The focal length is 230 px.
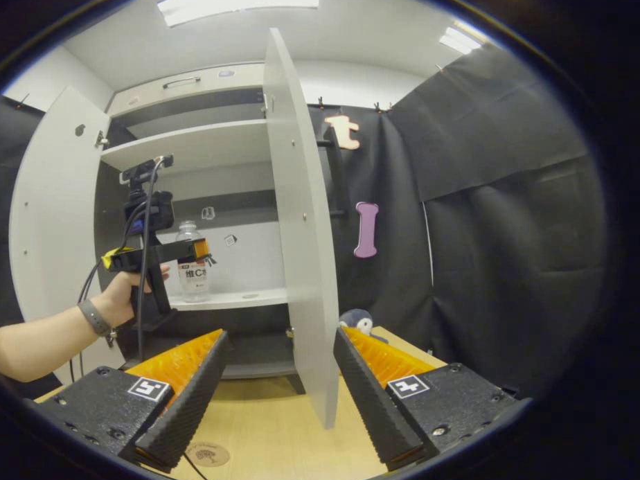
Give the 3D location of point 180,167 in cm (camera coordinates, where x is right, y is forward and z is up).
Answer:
(-44.0, 58.2, 27.6)

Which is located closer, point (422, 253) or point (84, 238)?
point (84, 238)

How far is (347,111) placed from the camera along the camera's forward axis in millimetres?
1073

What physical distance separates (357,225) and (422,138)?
2.124 ft

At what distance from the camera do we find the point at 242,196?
0.678 m

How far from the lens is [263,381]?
1.666ft

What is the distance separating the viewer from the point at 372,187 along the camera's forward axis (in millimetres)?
1057

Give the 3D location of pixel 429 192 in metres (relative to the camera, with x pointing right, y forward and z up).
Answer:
(0.569, 1.023, 0.269)

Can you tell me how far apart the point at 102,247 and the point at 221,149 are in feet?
1.493

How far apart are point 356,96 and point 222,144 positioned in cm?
111.1

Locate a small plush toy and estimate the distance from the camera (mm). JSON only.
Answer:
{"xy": [357, 320], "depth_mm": 557}

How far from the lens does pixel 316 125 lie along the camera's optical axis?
1.031m

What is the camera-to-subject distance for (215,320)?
0.654 m

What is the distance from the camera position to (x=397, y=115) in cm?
107.1

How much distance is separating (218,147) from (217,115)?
157 millimetres

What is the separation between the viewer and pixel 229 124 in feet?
1.385

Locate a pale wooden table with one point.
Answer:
(274, 427)

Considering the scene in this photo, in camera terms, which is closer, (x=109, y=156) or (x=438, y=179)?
(x=109, y=156)

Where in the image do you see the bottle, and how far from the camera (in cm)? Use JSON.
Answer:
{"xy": [191, 269], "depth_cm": 41.1}

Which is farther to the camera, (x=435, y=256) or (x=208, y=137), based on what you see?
(x=435, y=256)
